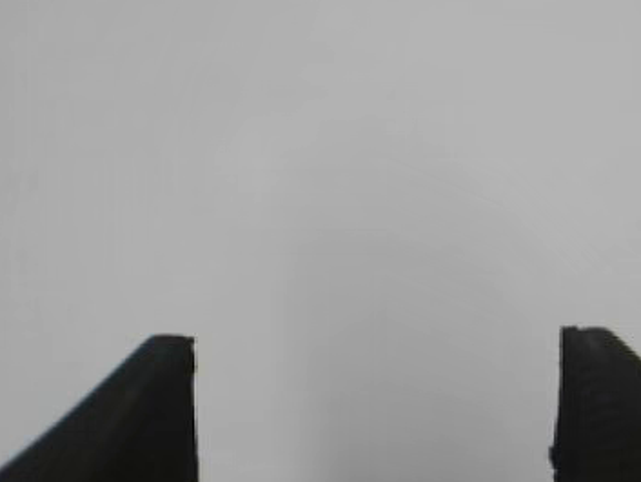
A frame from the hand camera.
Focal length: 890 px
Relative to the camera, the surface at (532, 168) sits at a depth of 446mm.
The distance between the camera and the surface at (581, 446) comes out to 107mm.
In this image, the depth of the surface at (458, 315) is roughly 400mm.
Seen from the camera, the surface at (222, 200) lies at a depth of 441mm.
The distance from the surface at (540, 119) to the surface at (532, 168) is 34mm.
